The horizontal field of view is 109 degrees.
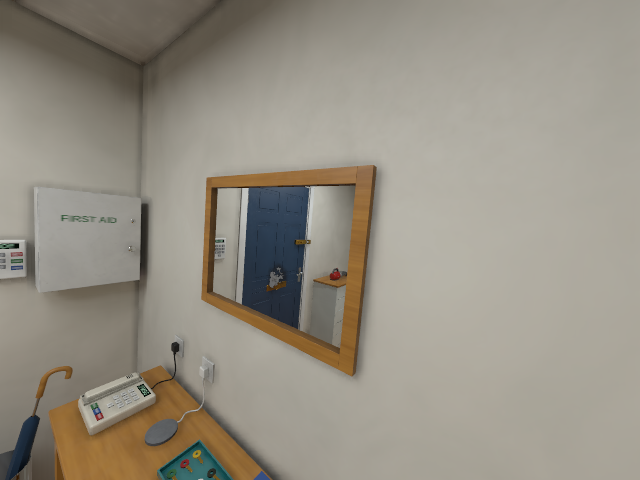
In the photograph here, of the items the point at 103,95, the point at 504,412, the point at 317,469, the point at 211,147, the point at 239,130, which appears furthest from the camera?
the point at 103,95

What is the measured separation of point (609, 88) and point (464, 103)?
7.04 inches

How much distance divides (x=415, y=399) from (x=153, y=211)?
4.767 ft

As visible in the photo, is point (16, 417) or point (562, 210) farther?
point (16, 417)

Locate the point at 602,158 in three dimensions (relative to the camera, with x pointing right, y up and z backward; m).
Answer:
(0.409, 0.118, -0.330)

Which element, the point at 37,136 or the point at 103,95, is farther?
the point at 103,95

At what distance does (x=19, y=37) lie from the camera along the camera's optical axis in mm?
963

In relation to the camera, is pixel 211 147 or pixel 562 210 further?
pixel 211 147

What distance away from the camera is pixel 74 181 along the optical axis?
3.736ft

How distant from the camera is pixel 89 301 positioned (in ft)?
4.051

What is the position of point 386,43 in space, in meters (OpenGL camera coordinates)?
(0.148, 0.436, -0.506)

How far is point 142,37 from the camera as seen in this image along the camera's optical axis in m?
1.082

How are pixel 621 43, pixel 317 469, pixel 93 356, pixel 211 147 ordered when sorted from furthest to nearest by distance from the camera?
pixel 93 356
pixel 211 147
pixel 317 469
pixel 621 43

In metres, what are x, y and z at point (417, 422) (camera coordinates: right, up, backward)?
(0.206, -0.386, -0.483)

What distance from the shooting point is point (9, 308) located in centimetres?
102.3

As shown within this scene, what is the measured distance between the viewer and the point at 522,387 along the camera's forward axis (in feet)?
1.263

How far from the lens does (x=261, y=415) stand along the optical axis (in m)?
0.771

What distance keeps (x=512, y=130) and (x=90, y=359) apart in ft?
6.606

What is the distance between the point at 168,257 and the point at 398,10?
1295 mm

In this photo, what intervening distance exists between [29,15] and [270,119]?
1.260 meters

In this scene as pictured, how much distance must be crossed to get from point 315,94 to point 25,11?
55.44 inches

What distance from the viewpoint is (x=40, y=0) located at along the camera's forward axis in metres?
0.926

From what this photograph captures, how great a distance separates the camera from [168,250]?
1.160 meters
